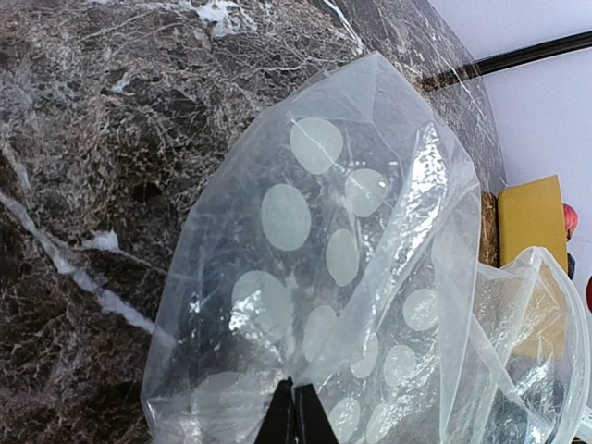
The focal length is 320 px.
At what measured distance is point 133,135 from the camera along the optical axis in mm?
97

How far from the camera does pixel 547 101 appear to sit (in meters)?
0.551

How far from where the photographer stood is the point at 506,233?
1.435ft

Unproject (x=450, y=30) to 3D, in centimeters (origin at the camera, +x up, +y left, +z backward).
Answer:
(34.8, -29.3, -45.0)

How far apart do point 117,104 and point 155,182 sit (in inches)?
1.24

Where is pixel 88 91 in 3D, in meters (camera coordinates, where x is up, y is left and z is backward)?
(0.044, 0.067, -0.086)

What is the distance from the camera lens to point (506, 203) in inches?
17.71

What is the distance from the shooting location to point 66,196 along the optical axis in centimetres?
8.0

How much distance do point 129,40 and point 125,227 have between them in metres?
0.070

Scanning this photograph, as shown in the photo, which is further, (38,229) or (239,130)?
(239,130)

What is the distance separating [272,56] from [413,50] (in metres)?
0.219

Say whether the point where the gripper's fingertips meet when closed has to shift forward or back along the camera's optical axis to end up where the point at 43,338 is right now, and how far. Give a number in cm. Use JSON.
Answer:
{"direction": "back", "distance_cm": 2.2}

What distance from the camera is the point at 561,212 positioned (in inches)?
14.21

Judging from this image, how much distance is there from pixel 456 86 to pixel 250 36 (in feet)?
1.228

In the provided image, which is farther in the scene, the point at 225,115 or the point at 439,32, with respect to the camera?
the point at 439,32

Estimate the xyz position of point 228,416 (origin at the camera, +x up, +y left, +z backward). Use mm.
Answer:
(-73, 22, -104)

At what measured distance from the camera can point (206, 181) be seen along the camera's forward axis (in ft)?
0.377

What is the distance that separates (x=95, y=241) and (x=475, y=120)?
1.745 feet

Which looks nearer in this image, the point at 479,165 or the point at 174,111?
the point at 174,111

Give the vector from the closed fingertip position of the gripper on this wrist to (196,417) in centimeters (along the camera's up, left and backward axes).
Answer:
(-1.7, 3.6, -0.5)

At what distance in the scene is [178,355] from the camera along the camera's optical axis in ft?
0.325

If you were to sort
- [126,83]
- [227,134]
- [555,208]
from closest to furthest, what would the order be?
[126,83]
[227,134]
[555,208]

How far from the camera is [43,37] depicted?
2.88 inches

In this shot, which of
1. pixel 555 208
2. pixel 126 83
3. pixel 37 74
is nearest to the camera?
pixel 37 74

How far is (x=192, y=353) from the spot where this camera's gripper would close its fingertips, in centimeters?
3.8

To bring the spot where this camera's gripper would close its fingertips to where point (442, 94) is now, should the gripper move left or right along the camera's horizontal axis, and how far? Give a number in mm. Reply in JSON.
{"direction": "right", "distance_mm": 180}

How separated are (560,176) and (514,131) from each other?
6.25 inches
